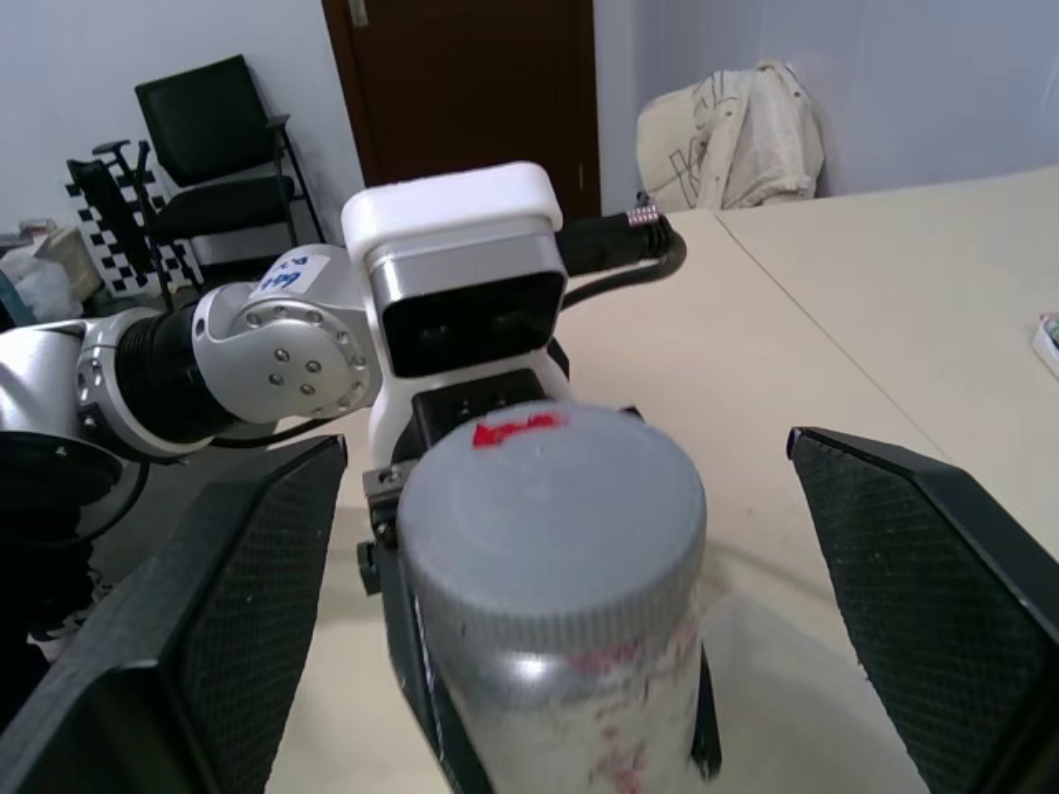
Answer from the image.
Input: width of the grey lid (cm)?
Output: 4.2
